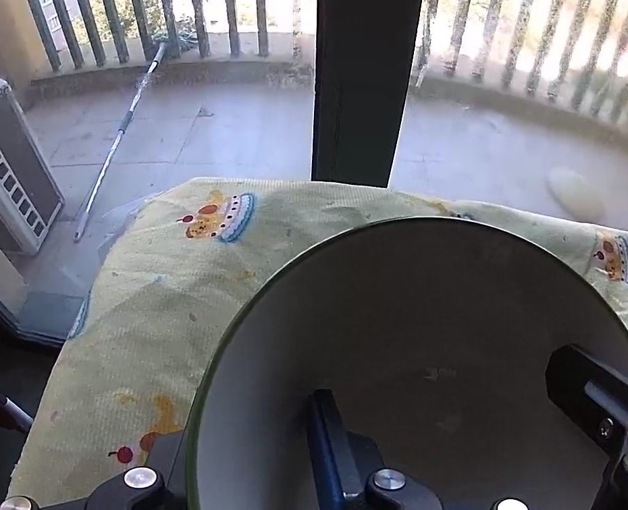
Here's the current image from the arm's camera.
Distance of the surface at (347,112) from the lens?
around 324 mm
Which has the larger depth value, the surface at (355,444) or the surface at (566,233)?
the surface at (566,233)
Say the depth of the surface at (11,394).
around 779 mm
Depth to the surface at (141,405), please.
around 132 mm
